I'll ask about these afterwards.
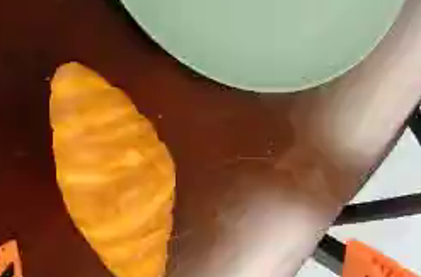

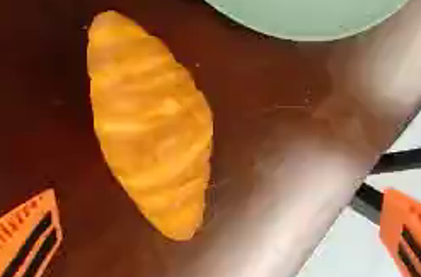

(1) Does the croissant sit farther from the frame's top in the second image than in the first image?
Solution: no
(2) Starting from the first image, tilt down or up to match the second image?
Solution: down
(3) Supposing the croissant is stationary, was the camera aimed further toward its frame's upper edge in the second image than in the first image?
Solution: no
